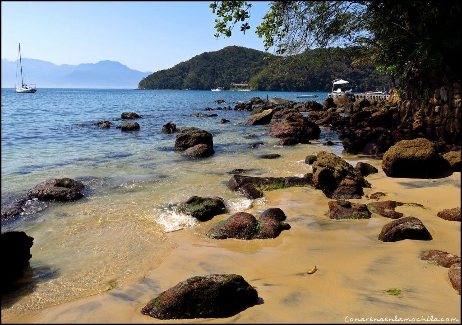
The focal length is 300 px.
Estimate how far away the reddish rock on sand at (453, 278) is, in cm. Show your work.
Opposite edges: (458, 262), (459, 294)
Physical size: about 37.4 cm
Size in pixels = sqrt((459 - 458)^2 + (294 - 262)^2) = 32 px
Depth = focal length * physical size / size in pixels = 300 * 37.4 / 32 = 350.6 cm
